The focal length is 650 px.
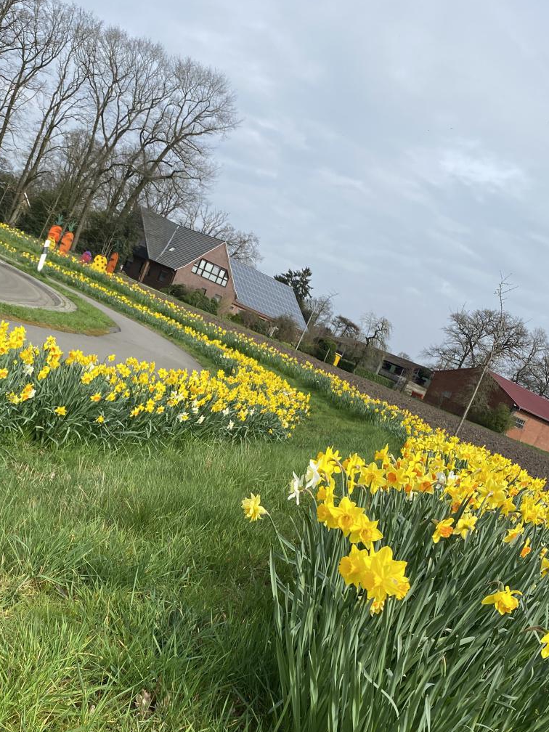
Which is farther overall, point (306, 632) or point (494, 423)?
point (494, 423)

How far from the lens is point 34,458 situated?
15.4 ft

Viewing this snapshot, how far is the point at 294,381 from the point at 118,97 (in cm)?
3612

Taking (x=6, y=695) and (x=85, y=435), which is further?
(x=85, y=435)

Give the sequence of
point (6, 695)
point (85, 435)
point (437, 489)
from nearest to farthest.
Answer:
1. point (6, 695)
2. point (437, 489)
3. point (85, 435)

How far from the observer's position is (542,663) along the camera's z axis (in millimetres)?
2275

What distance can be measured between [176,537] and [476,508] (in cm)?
166

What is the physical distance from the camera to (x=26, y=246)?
2799 centimetres

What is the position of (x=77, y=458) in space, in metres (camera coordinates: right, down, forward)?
(-1.57, 0.74, 5.00)

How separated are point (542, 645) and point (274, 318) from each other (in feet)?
191

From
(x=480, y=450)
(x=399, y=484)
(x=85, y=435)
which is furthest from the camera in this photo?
(x=480, y=450)

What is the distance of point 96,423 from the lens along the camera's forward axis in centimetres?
559

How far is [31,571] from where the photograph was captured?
259 centimetres

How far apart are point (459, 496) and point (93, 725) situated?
7.05ft

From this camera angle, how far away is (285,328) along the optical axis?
5541cm

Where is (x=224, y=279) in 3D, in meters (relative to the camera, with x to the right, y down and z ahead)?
(-4.67, -7.76, 60.63)

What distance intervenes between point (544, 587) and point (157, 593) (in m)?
1.78

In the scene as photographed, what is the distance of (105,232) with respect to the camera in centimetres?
5420

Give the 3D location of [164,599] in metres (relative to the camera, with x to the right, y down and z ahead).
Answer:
(-0.47, 1.00, 2.64)

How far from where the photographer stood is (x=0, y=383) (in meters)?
4.76

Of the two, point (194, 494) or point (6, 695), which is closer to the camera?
point (6, 695)

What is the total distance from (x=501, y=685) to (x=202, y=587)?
4.51 ft

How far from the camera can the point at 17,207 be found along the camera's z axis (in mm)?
46815
